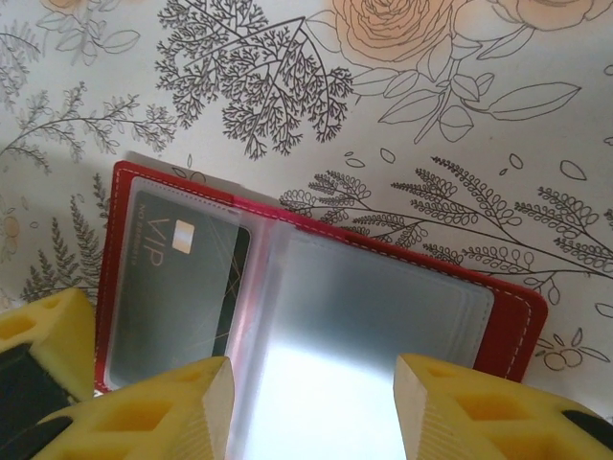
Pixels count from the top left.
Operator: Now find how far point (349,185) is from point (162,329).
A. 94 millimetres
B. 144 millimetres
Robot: A.
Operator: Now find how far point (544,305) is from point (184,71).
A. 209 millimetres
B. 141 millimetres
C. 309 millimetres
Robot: B.
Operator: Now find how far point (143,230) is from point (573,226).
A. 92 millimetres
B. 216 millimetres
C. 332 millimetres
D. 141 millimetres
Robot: D.
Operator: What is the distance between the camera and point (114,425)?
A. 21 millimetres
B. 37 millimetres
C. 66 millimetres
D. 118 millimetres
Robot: C.
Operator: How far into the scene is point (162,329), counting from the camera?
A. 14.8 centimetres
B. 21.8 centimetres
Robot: A.
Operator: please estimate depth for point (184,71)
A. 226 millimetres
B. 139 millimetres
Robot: B.
